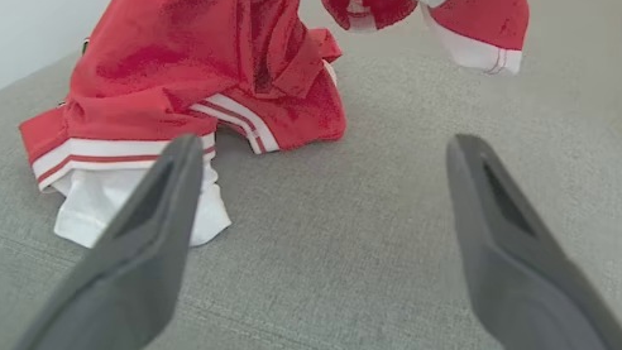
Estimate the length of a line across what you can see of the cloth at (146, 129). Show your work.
Physical span ≈ 19.0 cm
Endpoints: (64, 195), (298, 9)
Apparent span = √((298 − 64)² + (195 − 9)²) = 299 px
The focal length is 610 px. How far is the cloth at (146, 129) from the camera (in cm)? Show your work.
Distance = focal length × physical span / apparent span = 610 × 19.0 / 299 = 38.8 cm
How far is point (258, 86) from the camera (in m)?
0.42
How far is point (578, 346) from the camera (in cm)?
7.9
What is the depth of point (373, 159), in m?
0.42
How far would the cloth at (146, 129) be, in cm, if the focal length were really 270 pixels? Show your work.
Distance = focal length × physical span / apparent span = 270 × 19.0 / 299 = 17.2 cm
